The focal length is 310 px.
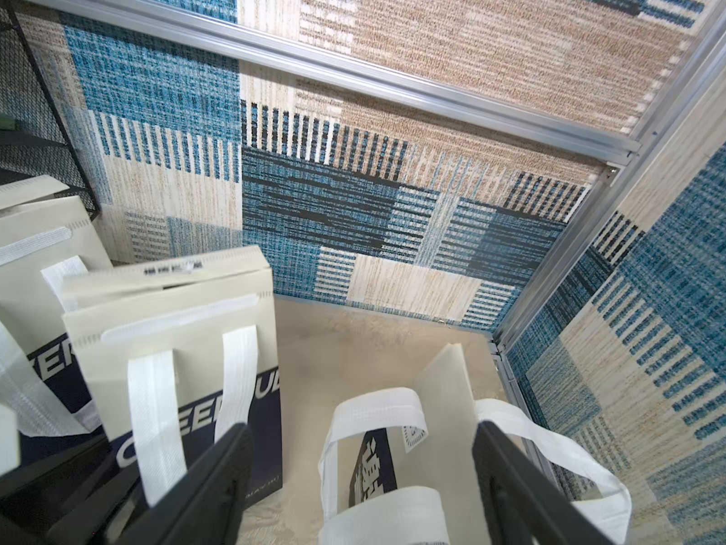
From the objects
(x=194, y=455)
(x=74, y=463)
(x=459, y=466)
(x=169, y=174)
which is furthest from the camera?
(x=169, y=174)

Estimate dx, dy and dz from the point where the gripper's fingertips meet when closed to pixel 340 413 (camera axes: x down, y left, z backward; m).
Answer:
(0.044, 0.016, -0.124)

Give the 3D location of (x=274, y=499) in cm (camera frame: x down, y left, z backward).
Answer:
(25.1, 10.6, -36.5)

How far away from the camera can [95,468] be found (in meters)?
0.21

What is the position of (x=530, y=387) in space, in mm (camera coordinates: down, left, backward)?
(210, -328, -602)

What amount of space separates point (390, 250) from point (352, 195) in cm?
12.3

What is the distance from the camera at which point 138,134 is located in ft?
1.50

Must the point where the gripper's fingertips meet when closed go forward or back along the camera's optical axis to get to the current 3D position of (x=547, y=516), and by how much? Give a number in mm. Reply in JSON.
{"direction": "back", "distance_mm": 35}

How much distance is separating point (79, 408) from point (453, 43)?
1.713 ft

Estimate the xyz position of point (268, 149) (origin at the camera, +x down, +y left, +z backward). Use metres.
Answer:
(-0.177, 0.146, -0.469)

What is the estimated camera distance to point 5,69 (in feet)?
1.30

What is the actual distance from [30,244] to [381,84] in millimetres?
368

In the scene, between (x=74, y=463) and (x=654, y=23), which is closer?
(x=74, y=463)

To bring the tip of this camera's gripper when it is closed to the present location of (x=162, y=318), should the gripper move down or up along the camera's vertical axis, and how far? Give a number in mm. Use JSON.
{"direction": "up", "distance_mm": 24}

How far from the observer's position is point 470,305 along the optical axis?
65.0 centimetres

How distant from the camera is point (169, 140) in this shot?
461 millimetres

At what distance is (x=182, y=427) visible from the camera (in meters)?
0.22

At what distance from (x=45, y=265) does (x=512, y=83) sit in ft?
1.71

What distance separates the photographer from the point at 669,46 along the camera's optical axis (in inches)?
14.83

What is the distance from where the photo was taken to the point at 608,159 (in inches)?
16.87

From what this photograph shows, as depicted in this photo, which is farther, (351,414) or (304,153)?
(304,153)

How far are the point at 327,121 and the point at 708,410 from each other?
0.56 metres

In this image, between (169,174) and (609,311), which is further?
(169,174)

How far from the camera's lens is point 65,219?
0.756 ft

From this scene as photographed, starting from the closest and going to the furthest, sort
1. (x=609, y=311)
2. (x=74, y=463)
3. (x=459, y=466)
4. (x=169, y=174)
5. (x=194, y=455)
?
(x=459, y=466)
(x=74, y=463)
(x=194, y=455)
(x=609, y=311)
(x=169, y=174)

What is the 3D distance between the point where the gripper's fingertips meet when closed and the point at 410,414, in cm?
12.4

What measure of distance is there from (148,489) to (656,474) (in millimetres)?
532
